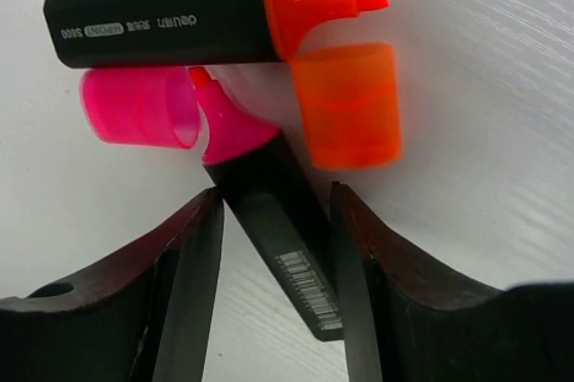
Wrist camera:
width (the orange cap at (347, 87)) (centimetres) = 2.6
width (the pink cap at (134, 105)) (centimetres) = 2.4
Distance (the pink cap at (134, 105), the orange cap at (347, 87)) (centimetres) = 6.4
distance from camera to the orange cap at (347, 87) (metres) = 0.123
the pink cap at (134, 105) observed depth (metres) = 0.144
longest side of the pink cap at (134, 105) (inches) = 1.4
